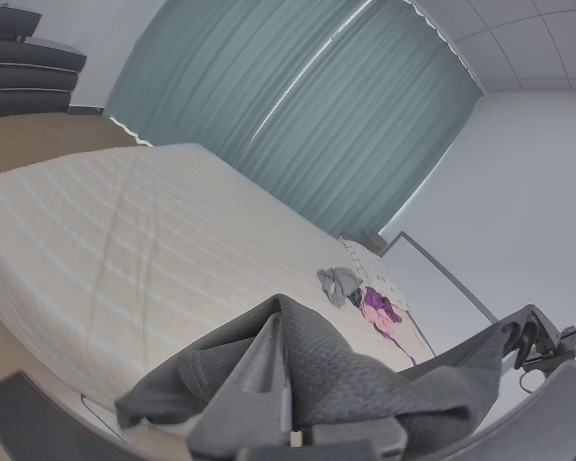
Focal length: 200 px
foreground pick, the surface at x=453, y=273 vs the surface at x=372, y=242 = The surface at x=453, y=273
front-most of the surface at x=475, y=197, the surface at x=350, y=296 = The surface at x=350, y=296
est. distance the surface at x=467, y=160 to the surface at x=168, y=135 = 2.93 m
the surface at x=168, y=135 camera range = 1.61 m
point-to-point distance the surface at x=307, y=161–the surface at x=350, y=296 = 1.28 m
